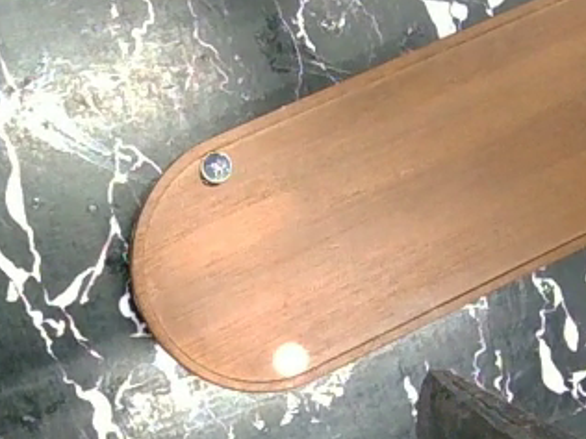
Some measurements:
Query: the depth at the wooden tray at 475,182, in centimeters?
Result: Approximately 33.2 cm.
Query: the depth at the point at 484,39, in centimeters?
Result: Approximately 33.4 cm.
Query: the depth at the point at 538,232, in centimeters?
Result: Approximately 33.9 cm.
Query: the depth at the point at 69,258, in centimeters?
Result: Approximately 30.9 cm.
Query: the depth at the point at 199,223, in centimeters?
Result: Approximately 29.8 cm.
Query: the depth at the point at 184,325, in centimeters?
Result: Approximately 29.6 cm.
